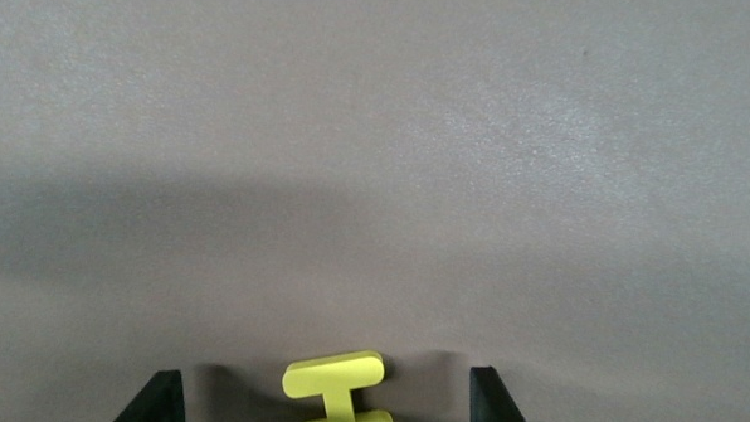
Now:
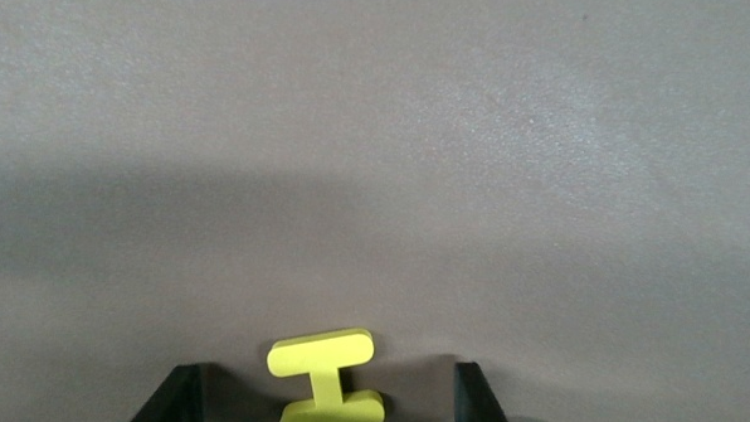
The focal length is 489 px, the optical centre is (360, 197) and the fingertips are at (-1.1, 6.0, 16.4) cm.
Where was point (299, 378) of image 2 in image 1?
[312, 398]
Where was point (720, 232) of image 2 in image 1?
[717, 257]
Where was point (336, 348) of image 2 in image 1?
[348, 370]
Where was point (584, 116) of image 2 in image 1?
[585, 147]
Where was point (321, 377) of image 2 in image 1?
[334, 398]
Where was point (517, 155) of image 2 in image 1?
[522, 185]
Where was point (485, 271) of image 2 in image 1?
[491, 296]
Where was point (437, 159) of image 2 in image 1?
[444, 188]
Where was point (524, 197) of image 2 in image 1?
[527, 224]
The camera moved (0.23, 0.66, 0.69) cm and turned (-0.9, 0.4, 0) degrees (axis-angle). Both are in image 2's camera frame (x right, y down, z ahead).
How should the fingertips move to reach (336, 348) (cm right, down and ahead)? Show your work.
In image 1: (348, 370)
Lens distortion: small, but there's too little parallax to triangulate reliably
Estimated depth ≈ 14.7 cm
Right of the camera = (x − centre x) × depth ÷ focal length = (336 − 360) × 14.7 ÷ 489 = -0.7 cm
Down from the camera = (y − centre y) × depth ÷ focal length = (348 − 197) × 14.7 ÷ 489 = 4.5 cm
From the fingertips = (right, down, depth) − fingertips = (-0.7, 4.5, 14.7) − (-1.1, 6.0, 16.4) = (0.4, -1.5, -1.7) cm
Between the fingers? maybe
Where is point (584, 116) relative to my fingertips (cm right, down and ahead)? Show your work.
In image 1: (585, 147)
Lens distortion: small
Without the rotation = (585, 147) rotated by (0.9, -0.4, 0) degrees = (581, 139)
Parallax in y = 139 − 116 = 23 px
Pixels from centre = 139 − 197 = -58 px
Depth = (focal length × move down − pixels from centre × move ahead) ÷ parallax = (489 × 0.66 − (-58) × 0.69) ÷ 23 = (322.74 − (-40.02)) ÷ 23 = 362.76 ÷ 23 = 15.8 cm
Right of the camera = (x − centre x) × depth ÷ focal length = (584 − 360) × 15.8 ÷ 489 = 7.2 cm
Down from the camera = (y − centre y) × depth ÷ focal length = (116 − 197) × 15.8 ÷ 489 = -2.6 cm
From the fingertips = (right, down, depth) − fingertips = (7.2, -2.6, 15.8) − (-1.1, 6.0, 16.4) = (8.3, -8.6, -0.6) cm
Between the fingers? no
